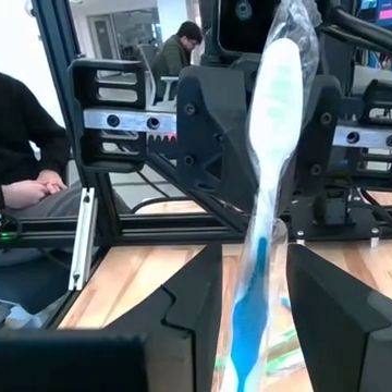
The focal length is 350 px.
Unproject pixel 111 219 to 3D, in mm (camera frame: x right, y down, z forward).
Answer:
(-135, 38, 580)

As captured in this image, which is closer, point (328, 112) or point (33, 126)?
point (328, 112)

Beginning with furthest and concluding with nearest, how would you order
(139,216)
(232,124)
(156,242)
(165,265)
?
1. (139,216)
2. (156,242)
3. (165,265)
4. (232,124)

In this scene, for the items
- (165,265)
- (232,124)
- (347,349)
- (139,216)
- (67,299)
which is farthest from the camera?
(139,216)

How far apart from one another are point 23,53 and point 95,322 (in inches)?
159.78

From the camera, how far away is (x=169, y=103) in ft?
0.630

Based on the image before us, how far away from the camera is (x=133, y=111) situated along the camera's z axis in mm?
185

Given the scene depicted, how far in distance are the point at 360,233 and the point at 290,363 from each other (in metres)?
0.246

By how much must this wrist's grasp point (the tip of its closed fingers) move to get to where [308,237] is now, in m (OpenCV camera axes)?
(0.151, 0.044, 0.409)

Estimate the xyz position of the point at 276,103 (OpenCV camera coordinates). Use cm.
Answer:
(2.2, -2.6, 9.7)

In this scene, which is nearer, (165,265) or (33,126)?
(165,265)

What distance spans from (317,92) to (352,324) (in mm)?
118

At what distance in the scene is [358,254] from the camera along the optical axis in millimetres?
490

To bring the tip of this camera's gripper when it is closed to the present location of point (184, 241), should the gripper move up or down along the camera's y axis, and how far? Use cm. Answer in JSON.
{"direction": "down", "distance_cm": 5.4}

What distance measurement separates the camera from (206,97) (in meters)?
0.151

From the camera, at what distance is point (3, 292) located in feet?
3.606

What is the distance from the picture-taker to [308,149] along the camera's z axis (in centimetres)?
16.3

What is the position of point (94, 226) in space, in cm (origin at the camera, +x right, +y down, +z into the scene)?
(-15.3, 4.5, 54.6)

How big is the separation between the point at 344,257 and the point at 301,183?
0.366 metres

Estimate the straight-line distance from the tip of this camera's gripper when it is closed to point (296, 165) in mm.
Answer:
75

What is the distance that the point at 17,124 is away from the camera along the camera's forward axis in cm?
120.3

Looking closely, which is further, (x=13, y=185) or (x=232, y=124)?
(x=13, y=185)

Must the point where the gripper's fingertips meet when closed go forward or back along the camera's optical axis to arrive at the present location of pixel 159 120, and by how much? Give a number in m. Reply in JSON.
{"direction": "forward", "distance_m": 0.076}

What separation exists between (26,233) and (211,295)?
0.638 metres

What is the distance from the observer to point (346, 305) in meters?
0.064

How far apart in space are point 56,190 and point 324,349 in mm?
1192

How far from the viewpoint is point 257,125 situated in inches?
3.88
